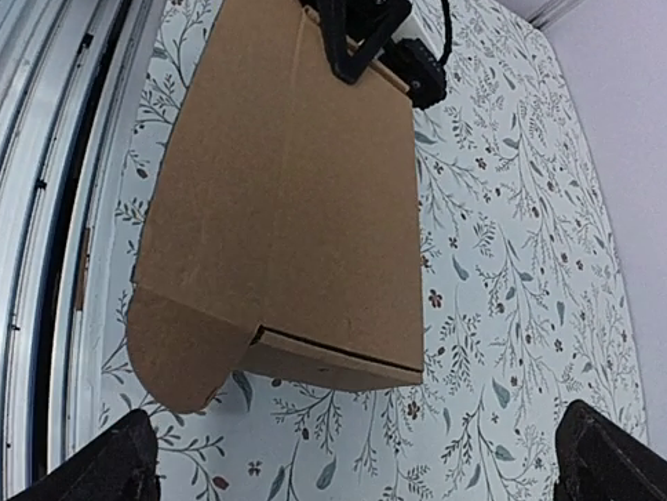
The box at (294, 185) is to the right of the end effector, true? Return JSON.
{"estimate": false}
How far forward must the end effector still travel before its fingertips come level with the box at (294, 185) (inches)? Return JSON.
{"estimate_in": 4.3}
